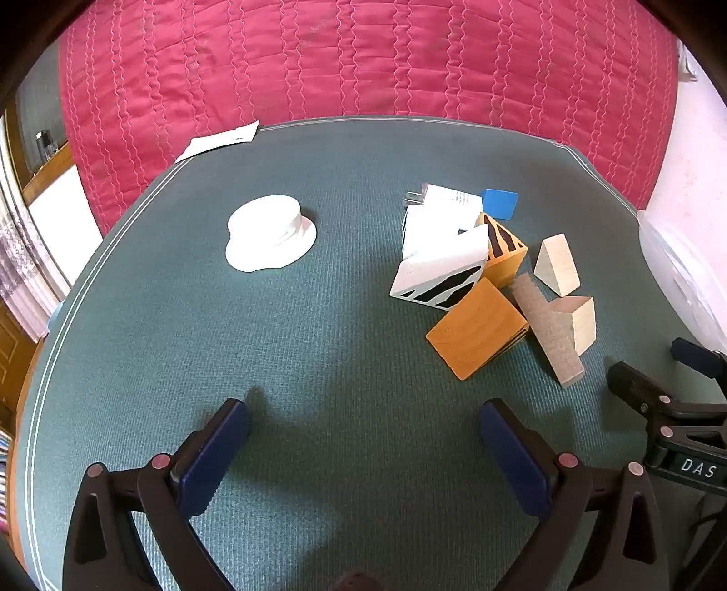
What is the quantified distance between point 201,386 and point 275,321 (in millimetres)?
51

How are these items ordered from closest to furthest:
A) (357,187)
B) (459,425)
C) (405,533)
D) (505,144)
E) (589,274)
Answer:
(405,533)
(459,425)
(589,274)
(357,187)
(505,144)

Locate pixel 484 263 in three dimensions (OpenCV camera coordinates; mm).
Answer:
(53, -25, 116)

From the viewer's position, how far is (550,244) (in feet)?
0.476

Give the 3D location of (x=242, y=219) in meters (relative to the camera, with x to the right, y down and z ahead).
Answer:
(-0.080, -0.065, 0.163)

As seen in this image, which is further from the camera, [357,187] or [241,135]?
[241,135]

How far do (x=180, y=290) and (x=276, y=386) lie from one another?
10.3 centimetres

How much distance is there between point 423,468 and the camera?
98 mm

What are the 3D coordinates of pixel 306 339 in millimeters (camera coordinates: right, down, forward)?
(-28, 10, 134)

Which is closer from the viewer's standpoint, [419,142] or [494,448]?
[494,448]

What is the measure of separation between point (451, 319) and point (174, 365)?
0.144 meters

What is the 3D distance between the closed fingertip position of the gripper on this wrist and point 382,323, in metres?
0.035

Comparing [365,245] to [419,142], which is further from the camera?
[419,142]

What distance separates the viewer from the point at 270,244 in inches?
6.18

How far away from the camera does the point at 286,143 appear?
1.065ft

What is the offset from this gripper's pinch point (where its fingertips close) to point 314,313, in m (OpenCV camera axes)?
(-0.026, -0.038, 0.013)

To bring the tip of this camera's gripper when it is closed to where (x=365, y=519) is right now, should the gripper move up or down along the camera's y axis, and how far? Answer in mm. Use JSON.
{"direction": "down", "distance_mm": 40}

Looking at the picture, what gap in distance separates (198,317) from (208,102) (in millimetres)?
515

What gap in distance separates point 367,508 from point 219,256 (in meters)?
0.178

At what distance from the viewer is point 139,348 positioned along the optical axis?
129mm

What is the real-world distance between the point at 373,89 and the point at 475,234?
463 millimetres

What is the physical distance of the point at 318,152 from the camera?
0.291 metres

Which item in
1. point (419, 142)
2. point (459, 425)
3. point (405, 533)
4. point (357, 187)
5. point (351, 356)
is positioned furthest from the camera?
point (419, 142)

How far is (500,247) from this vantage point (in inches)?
5.26

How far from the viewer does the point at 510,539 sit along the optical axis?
0.074m

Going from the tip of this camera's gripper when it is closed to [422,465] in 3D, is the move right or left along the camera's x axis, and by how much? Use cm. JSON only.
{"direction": "right", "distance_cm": 2.3}

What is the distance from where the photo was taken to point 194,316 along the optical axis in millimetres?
143
